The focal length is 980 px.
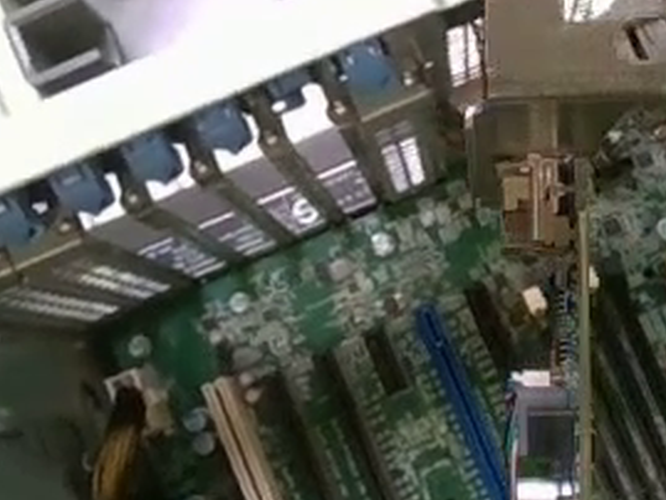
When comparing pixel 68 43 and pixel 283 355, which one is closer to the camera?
pixel 283 355

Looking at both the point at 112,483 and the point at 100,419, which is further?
the point at 100,419

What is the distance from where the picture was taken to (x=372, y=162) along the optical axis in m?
0.31

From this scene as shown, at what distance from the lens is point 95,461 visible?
0.33 meters

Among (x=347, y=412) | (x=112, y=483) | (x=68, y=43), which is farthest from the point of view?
(x=68, y=43)

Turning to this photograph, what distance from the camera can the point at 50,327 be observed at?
35.3 centimetres

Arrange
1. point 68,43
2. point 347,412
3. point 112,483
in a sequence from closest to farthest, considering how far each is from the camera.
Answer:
point 112,483
point 347,412
point 68,43

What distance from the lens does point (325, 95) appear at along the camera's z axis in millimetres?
273

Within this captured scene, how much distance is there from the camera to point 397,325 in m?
0.37

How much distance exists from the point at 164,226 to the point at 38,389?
7.6 cm

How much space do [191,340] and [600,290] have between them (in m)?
0.16

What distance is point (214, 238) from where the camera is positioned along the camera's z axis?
33.2cm

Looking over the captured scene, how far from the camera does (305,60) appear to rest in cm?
23.0

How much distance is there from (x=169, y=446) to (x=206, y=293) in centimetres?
6.0

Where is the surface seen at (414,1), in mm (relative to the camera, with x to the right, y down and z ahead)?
(19, -57, 228)

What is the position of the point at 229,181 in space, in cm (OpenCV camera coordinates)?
(-2.8, -1.9, 28.2)

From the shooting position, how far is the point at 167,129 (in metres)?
0.27

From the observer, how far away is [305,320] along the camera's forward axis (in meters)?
0.38

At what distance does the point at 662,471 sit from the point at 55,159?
236 mm

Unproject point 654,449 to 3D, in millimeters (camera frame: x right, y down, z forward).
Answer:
(118, 73, 344)

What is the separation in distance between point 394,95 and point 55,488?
16.0cm

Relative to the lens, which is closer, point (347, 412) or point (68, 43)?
point (347, 412)

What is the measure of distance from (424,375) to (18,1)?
0.732ft
